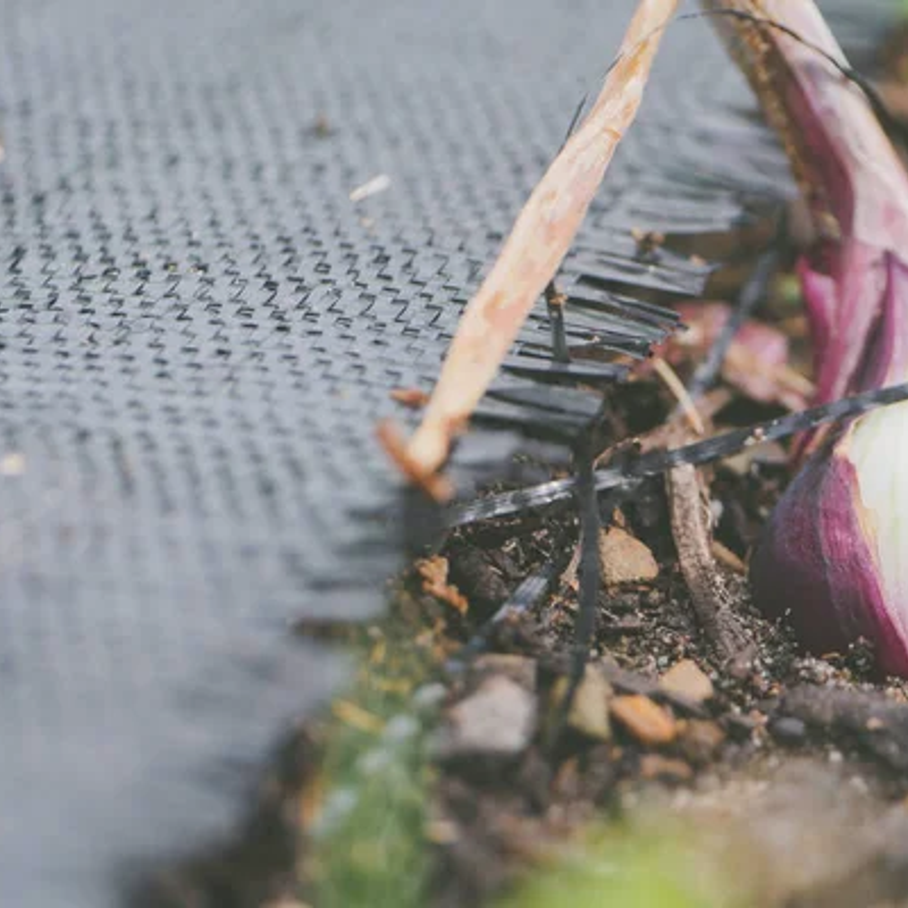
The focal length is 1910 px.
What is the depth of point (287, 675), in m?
0.205
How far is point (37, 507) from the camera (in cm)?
22.0
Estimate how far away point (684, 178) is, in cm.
30.6
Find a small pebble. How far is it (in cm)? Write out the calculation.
Position in the image: (491, 720)
Edge pixels: (439, 747), (534, 698)
Apparent size = sqrt((534 - 439)**2 + (747 - 698)**2) = 107 px
True size ~ 1.2 cm
Distance = focal length * true size / apparent size = 1910 * 1.2 / 107 = 21.4 cm
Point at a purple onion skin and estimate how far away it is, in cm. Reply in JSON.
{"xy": [845, 550], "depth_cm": 25.3}
